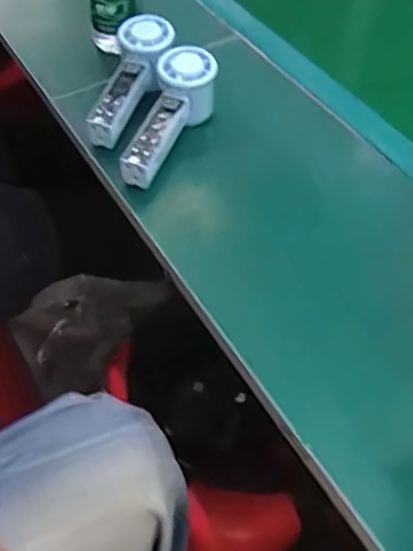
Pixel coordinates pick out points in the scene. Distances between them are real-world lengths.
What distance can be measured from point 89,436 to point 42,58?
668mm

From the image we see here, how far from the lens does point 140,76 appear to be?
0.573 metres

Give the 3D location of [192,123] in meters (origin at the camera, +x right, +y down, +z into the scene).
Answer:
(-0.015, -0.157, 0.585)

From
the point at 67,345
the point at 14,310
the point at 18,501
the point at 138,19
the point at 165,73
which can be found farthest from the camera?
the point at 67,345

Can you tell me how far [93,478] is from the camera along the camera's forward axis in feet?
1.366

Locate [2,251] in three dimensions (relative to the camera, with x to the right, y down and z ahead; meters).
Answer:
(-0.247, -0.030, 0.681)

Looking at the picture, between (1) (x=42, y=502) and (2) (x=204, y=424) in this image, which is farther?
(2) (x=204, y=424)

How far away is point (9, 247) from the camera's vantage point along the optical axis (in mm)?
687

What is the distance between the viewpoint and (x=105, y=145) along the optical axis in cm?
56.4

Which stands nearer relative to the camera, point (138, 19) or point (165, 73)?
point (165, 73)

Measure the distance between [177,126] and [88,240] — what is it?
0.674ft

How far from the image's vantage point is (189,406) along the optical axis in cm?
65.2

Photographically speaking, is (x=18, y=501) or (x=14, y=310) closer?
(x=18, y=501)

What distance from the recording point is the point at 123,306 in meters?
1.197

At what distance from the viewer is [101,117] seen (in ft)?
1.778

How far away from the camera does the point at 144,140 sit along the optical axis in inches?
20.46

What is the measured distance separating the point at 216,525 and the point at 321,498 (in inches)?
4.66

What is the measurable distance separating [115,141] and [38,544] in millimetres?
360

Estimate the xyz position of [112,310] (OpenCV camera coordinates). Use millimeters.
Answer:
(-199, 74, 1209)

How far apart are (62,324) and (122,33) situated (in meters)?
0.802

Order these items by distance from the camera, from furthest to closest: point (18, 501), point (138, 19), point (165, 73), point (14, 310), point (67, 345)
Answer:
1. point (67, 345)
2. point (14, 310)
3. point (138, 19)
4. point (165, 73)
5. point (18, 501)

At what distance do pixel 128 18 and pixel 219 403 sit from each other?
0.434 metres

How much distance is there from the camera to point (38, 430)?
440 millimetres
